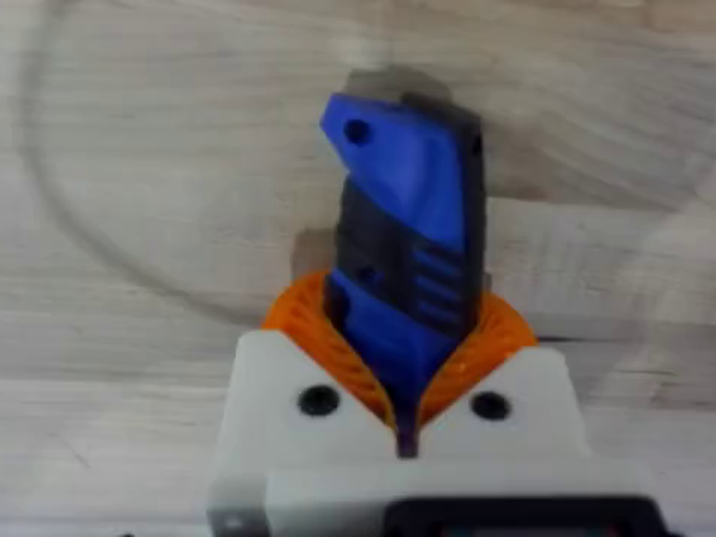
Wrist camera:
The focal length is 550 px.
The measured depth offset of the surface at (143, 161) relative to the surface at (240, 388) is three centimetres.
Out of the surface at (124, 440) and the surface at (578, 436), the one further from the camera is the surface at (124, 440).
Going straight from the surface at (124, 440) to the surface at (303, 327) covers twelve centimetres.
